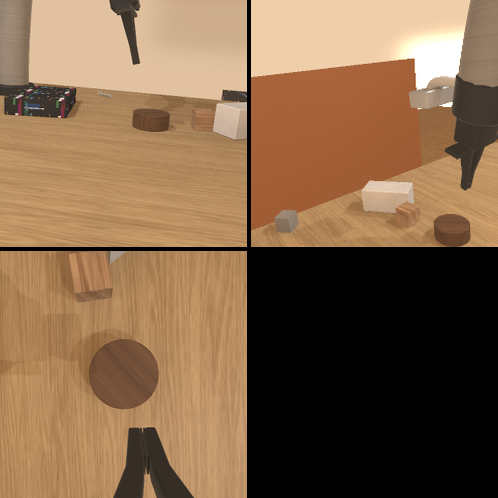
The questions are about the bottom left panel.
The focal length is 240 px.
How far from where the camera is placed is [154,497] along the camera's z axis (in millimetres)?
219

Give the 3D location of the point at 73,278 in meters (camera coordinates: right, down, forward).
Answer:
(-0.037, -0.071, 0.176)

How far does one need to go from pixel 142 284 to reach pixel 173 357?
69 millimetres

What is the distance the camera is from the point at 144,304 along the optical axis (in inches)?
8.29

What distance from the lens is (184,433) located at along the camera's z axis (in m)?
0.219

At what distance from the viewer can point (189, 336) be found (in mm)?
215

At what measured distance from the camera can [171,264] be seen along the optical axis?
0.692 ft

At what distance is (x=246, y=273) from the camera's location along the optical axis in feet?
0.712

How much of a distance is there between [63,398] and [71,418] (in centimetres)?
1.9

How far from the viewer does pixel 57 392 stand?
0.208 metres

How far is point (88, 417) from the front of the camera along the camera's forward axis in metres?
0.211

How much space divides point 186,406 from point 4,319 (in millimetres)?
176

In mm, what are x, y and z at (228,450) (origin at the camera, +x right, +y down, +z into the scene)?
(96, 69, 223)

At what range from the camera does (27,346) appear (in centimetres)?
20.4

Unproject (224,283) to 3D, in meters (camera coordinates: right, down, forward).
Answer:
(0.090, -0.081, 0.216)
